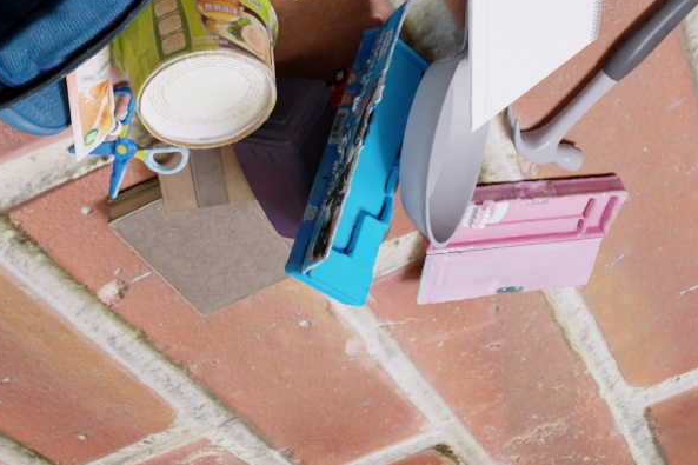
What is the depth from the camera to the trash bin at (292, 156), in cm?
102.2
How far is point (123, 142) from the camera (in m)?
1.009
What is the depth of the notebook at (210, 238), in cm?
115.3
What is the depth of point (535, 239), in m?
1.257
